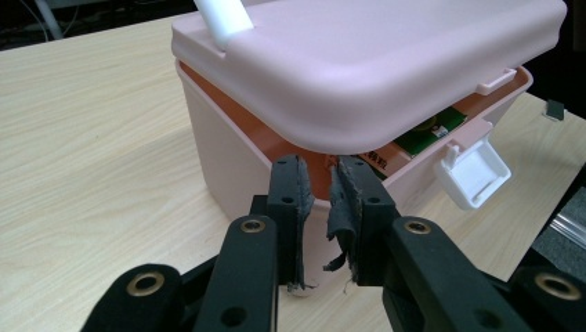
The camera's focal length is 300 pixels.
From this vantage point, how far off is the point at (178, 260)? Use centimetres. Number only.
23.2
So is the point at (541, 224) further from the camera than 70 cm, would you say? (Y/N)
N
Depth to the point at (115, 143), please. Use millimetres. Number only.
312
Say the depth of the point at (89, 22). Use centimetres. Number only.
165.3
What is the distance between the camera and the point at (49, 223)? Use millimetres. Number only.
245
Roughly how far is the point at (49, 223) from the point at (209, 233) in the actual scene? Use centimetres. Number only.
13.2
